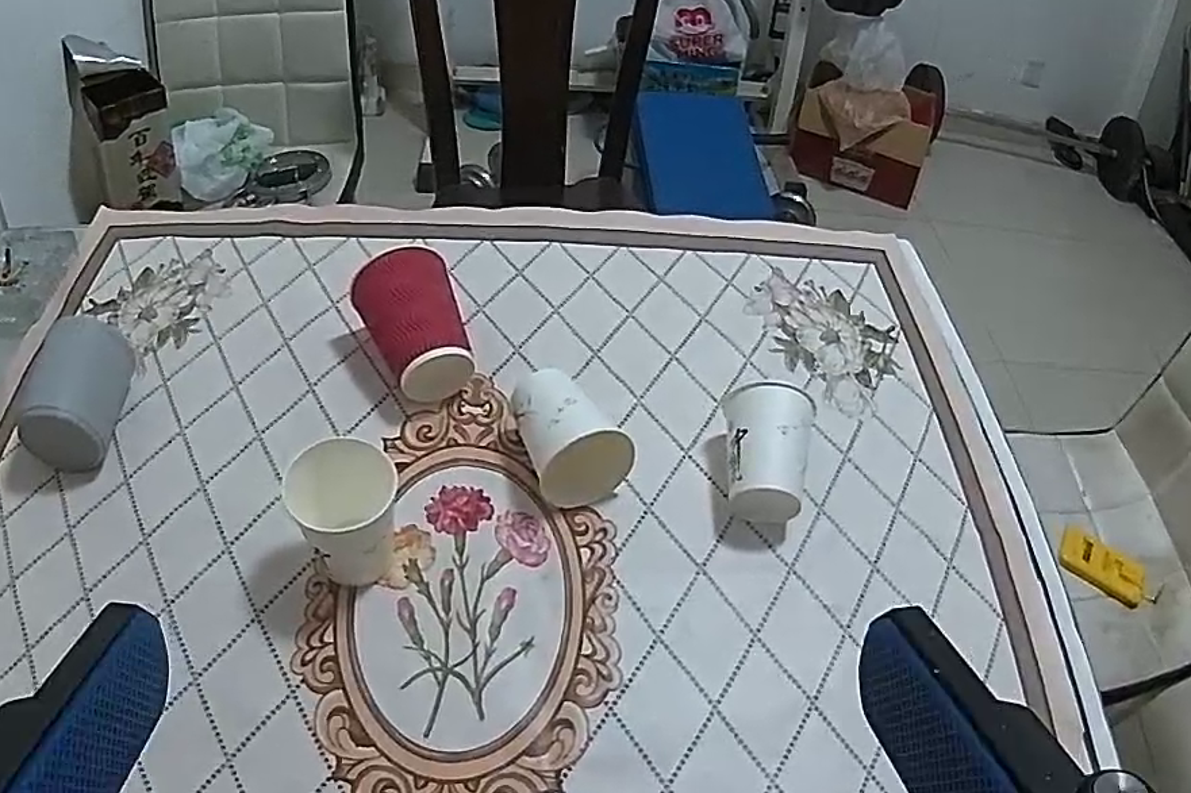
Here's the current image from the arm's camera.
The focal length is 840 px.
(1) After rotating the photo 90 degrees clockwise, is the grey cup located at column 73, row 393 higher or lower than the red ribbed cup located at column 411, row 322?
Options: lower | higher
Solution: higher
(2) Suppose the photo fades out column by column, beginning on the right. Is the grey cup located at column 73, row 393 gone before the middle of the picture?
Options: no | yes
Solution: no
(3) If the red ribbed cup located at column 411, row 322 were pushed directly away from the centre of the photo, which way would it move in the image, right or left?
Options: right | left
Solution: left
